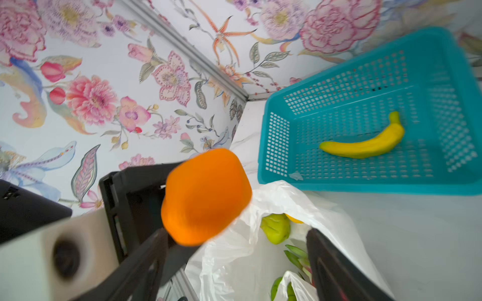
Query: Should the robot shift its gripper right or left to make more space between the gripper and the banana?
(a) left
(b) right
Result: (a) left
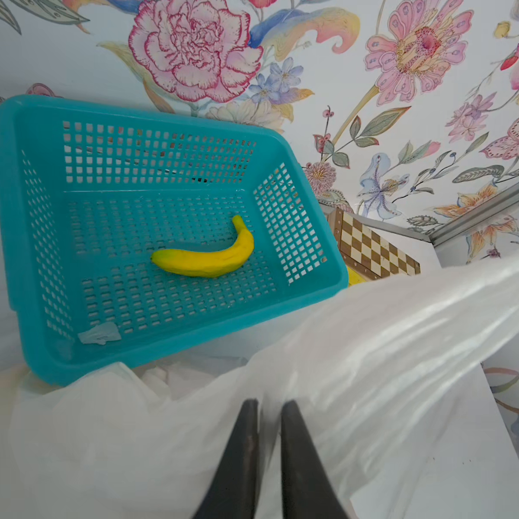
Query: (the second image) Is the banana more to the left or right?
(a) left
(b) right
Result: (a) left
